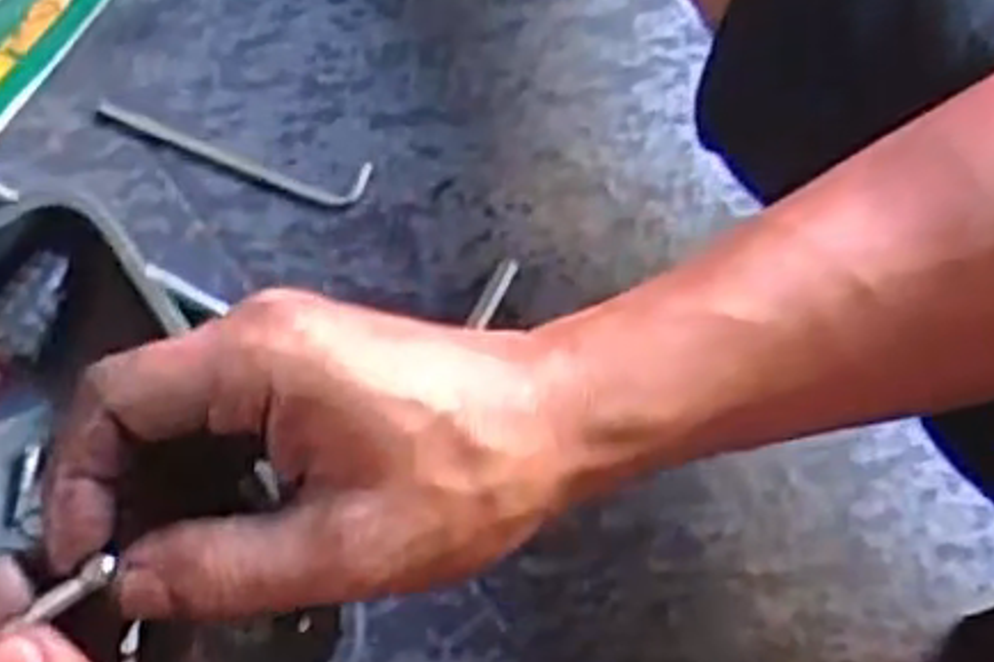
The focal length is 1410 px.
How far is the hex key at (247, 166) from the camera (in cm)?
75.5
